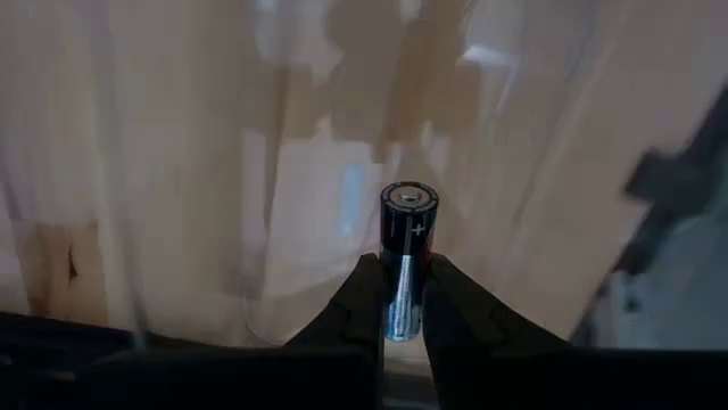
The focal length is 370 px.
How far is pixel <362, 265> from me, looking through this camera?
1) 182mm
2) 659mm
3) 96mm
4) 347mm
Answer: 3
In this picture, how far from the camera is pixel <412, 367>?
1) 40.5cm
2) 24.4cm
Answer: 2
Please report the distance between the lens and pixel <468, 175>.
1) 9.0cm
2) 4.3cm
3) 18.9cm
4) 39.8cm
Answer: 3
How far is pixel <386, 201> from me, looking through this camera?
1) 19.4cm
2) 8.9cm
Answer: 2
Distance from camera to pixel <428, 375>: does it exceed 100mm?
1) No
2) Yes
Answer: 2
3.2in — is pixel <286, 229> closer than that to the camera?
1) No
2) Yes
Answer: 1
